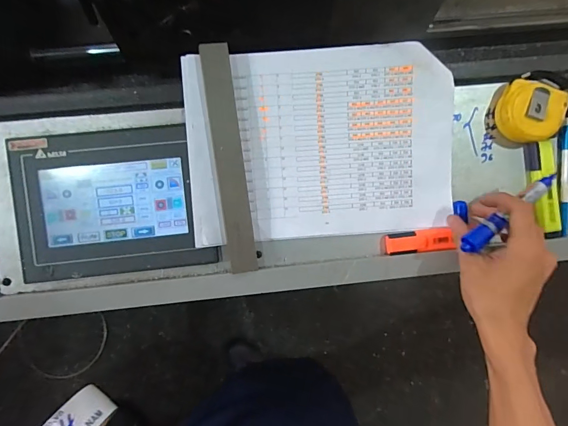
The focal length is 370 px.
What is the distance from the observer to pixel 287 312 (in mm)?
1349

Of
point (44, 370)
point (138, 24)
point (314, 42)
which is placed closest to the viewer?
point (138, 24)

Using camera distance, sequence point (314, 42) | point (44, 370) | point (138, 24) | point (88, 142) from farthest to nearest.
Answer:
point (44, 370), point (314, 42), point (138, 24), point (88, 142)

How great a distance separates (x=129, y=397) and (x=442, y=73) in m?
1.27

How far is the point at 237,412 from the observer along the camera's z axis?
0.47m

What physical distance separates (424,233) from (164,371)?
1110 millimetres

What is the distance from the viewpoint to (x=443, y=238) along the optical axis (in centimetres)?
44.2

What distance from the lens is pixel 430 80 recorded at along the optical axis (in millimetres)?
419

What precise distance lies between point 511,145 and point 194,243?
39.6cm

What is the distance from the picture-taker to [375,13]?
2.504 feet

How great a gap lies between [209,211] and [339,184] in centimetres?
15.3

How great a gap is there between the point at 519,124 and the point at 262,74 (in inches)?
11.63

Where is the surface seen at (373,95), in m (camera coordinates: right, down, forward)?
(0.102, -0.134, 0.425)

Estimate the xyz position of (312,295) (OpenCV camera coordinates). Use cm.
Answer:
(10.0, 29.3, 134.9)

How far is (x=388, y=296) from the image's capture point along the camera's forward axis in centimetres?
133.6

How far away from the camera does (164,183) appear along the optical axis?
16.52 inches

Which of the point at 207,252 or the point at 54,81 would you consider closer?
the point at 207,252

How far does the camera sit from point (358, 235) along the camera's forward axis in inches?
17.75

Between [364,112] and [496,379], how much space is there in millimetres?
299

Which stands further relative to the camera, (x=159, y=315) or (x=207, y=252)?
(x=159, y=315)

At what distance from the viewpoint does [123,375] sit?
123.2 centimetres

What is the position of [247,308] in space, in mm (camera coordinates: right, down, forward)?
(-131, 343, 1349)
